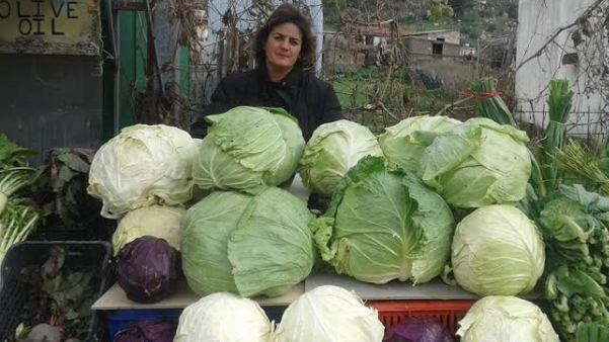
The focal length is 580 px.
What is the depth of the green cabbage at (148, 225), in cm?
260.4
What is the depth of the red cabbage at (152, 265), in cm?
229.1
